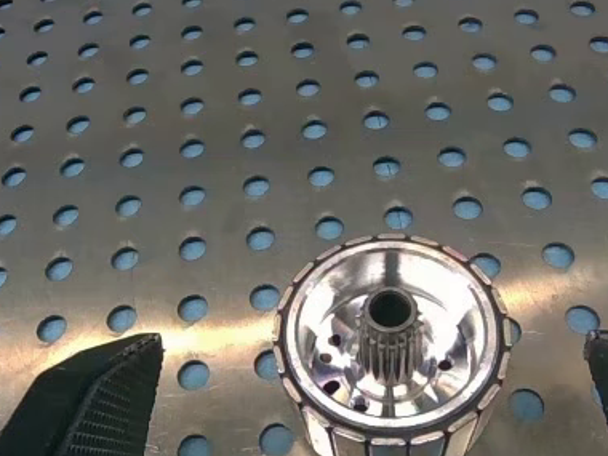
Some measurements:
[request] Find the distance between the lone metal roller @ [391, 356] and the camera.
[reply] About 124mm from the camera.
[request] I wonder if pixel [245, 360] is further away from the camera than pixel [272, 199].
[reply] No.
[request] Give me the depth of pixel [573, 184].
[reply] About 187mm.
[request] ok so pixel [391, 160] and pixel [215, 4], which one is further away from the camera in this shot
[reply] Looks like pixel [215, 4].
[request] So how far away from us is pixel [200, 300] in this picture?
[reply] Depth: 174mm.
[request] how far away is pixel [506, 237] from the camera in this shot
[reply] It's 178mm away.
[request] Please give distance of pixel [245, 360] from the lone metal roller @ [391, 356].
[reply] About 51mm, straight-line.
